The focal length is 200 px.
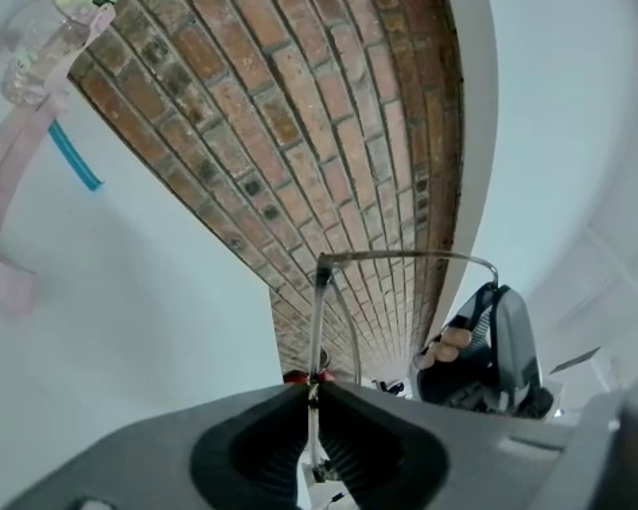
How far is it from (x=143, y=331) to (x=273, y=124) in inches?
16.06

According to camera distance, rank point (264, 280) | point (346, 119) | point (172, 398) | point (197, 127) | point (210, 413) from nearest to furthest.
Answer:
point (210, 413)
point (172, 398)
point (197, 127)
point (346, 119)
point (264, 280)

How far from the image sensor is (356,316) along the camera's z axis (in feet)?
3.336

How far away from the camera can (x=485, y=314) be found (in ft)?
0.455

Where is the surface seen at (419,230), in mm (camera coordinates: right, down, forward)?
(367, -96, 708)

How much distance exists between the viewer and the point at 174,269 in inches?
11.84

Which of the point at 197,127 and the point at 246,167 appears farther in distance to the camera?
the point at 246,167

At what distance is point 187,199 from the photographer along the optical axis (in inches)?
15.36

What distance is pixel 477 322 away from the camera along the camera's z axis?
0.142 m

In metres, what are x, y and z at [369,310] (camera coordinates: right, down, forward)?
(0.266, 0.285, 1.014)

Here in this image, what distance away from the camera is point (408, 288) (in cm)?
99.9

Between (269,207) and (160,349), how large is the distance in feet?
1.192

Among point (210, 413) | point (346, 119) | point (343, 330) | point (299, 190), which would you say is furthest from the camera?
point (343, 330)

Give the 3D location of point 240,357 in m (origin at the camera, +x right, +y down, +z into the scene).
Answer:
(-0.161, 0.203, 0.359)

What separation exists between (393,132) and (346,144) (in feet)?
0.406

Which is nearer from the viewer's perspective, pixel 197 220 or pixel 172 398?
pixel 172 398

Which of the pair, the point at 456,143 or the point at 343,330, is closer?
the point at 456,143

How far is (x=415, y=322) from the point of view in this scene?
1387 mm

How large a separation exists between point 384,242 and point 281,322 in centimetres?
51.7

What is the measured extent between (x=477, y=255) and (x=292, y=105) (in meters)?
0.745

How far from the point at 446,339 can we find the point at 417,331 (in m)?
1.700

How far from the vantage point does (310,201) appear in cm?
49.9

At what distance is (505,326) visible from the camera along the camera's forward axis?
0.113m
